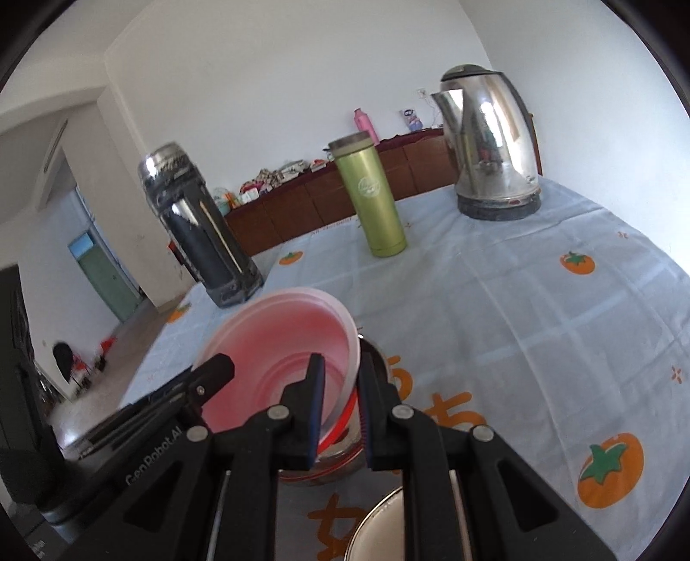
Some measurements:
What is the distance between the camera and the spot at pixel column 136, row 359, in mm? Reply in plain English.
The spot at pixel column 136, row 359 is at a depth of 2641 millimeters.
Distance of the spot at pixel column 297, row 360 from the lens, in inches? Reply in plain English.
The spot at pixel column 297, row 360 appears at a camera distance of 7.0 inches.
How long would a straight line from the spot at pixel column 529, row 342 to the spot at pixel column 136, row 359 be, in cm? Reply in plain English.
The real-world distance between the spot at pixel column 529, row 342 and the spot at pixel column 136, row 359 is approximately 379.9 centimeters.
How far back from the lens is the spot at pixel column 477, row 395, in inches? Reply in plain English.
The depth of the spot at pixel column 477, row 395 is 6.8 inches.
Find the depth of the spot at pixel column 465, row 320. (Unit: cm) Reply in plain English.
The estimated depth of the spot at pixel column 465, row 320 from the camera is 23.5 centimeters.
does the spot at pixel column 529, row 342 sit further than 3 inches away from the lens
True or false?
true
